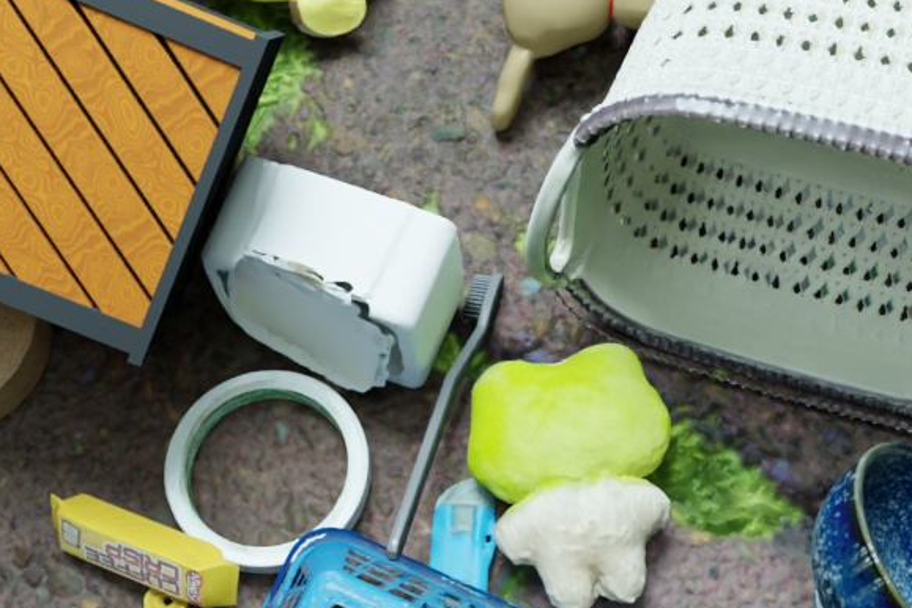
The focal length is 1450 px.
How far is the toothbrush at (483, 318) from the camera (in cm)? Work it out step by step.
Edge pixels: (491, 275), (396, 558)
Actual size across the view ≈ 13.3 cm
Size in pixels = sqrt((491 - 396)^2 + (558 - 275)^2) = 299 px
Distance from the camera = focal length * actual size / size in pixels = 1450 * 13.3 / 299 = 64.5 cm
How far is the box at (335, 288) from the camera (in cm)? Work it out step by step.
Edge pixels: (209, 233), (449, 329)
Actual size across the view ≈ 11.6 cm
Size in pixels = sqrt((449 - 209)^2 + (329 - 233)^2) = 258 px
Distance from the camera = focal length * actual size / size in pixels = 1450 * 11.6 / 258 = 65.2 cm
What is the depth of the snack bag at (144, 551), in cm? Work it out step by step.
Edge pixels: (51, 513), (237, 587)
Actual size across the view ≈ 9.0 cm
Size in pixels = sqrt((237 - 51)^2 + (587 - 513)^2) = 200 px
Distance from the camera = focal length * actual size / size in pixels = 1450 * 9.0 / 200 = 65.2 cm
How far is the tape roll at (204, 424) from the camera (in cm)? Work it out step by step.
Edge pixels: (163, 471), (369, 471)
Actual size across the view ≈ 9.5 cm
Size in pixels = 369 - 163 = 206 px
Distance from the camera = focal length * actual size / size in pixels = 1450 * 9.5 / 206 = 66.9 cm
